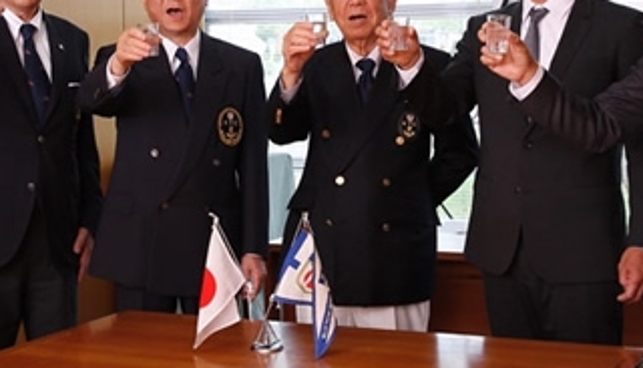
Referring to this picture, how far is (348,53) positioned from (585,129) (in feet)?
3.00

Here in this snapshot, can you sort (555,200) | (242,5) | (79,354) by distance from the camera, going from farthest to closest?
1. (242,5)
2. (555,200)
3. (79,354)

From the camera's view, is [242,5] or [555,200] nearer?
[555,200]

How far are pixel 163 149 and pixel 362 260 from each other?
2.20 ft

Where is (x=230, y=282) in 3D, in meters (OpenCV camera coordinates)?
(-0.22, 0.23, 3.15)

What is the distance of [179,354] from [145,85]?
3.78ft

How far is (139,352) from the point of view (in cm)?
305

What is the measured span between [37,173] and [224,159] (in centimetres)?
57

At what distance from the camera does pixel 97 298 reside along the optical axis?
275 inches

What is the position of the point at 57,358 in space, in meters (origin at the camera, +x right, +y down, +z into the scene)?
(-0.59, 0.39, 3.00)

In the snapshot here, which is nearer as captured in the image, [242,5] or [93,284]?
[93,284]

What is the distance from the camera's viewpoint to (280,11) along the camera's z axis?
8255mm

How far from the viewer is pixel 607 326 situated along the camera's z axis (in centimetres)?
361

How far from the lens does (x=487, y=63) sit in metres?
3.33

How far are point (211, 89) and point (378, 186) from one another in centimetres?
57

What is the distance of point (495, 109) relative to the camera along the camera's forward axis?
371 centimetres

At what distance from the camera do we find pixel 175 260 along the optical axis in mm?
3831

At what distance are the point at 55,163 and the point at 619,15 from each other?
174cm

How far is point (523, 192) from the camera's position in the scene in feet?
11.9

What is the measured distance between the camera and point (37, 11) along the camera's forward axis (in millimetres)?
4132

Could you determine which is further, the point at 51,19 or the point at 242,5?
the point at 242,5

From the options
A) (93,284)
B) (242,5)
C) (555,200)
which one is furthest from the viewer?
(242,5)

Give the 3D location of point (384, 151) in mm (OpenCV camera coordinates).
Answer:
(188, -96, 3948)
